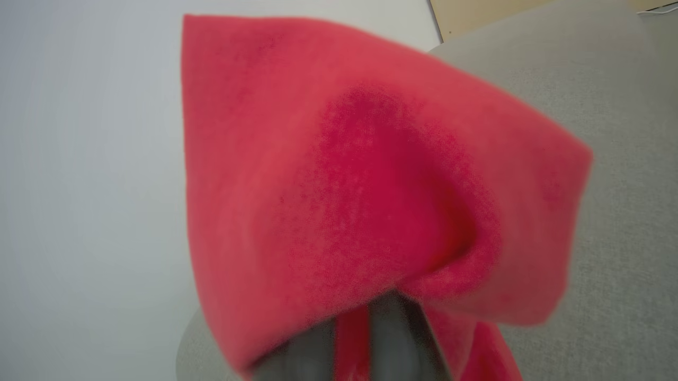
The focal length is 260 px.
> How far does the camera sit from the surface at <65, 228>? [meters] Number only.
0.429
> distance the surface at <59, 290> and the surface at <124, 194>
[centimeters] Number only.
19.4
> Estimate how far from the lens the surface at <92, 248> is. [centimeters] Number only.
46.2
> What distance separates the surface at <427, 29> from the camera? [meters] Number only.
1.214
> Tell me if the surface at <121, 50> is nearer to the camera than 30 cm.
No.
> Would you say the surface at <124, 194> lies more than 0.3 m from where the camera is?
Yes.
